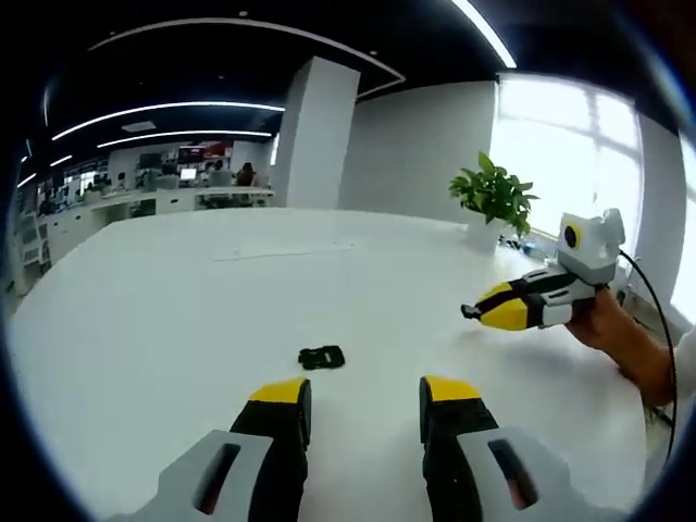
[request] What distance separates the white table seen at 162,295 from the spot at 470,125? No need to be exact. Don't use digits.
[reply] Two hundred eighty-eight centimetres
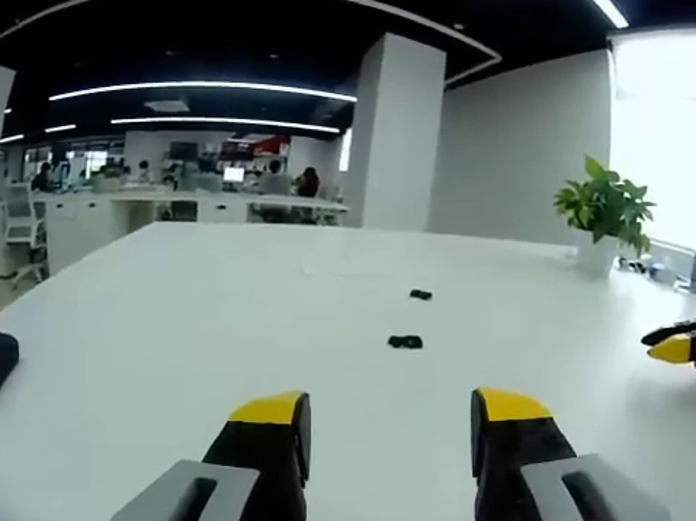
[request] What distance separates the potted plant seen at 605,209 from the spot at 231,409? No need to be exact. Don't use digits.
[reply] One hundred two centimetres
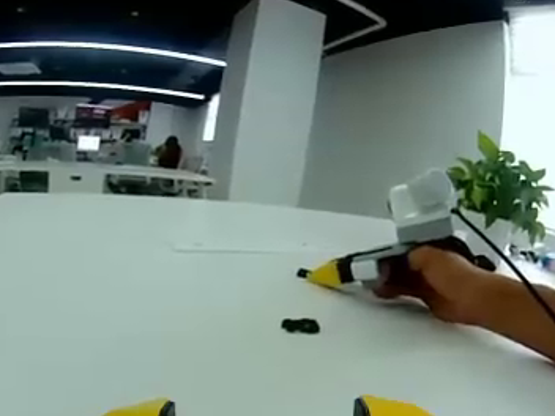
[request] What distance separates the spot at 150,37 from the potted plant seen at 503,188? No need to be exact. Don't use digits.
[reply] Four hundred fifty-eight centimetres
